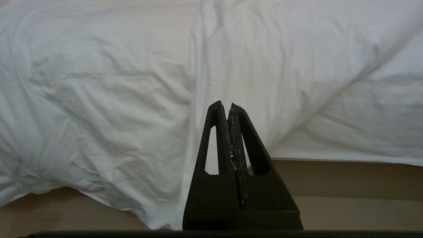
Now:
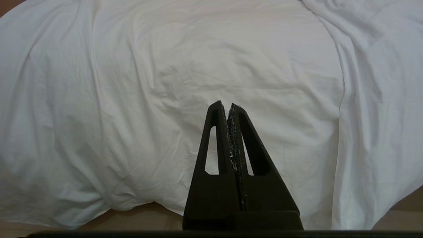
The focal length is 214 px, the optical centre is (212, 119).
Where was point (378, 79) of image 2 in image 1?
[211, 65]
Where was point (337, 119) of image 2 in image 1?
[188, 102]
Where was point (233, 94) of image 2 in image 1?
[97, 81]
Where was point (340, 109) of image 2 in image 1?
[190, 93]
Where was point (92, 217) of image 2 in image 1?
[9, 199]
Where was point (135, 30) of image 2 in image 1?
[20, 25]
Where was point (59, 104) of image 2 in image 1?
out of view
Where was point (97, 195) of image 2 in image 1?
[7, 178]
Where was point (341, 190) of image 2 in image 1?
[185, 165]
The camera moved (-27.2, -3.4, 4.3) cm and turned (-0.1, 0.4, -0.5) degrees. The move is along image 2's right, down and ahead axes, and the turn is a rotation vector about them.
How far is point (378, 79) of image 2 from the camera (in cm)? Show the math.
In image 1: (211, 65)
Lens distortion: small
Without the rotation = (211, 65) rotated by (0.1, -0.4, 0.5) degrees = (210, 65)
Shift in x = 210 - 378 = -168 px
Pixels from centre = 210 - 212 = -2 px
Depth = (focal length × move right - pixels from centre × move ahead) / shift = (214 × (-27.2) - (-2) × 4.3) / (-168) = (-5820.8 - (-8.6)) / (-168) = -5812.2 / (-168) = 34.6 cm
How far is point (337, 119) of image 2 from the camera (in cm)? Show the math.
In image 1: (188, 102)
Lens distortion: small
Without the rotation = (188, 102) rotated by (0.1, -0.4, 0.5) degrees = (187, 101)
Shift in x = 187 - 337 = -150 px
Pixels from centre = 187 - 212 = -25 px
Depth = (focal length × move right - pixels from centre × move ahead) / shift = (214 × (-27.2) - (-25) × 4.3) / (-150) = (-5820.8 - (-107.5)) / (-150) = -5713.3 / (-150) = 38.1 cm
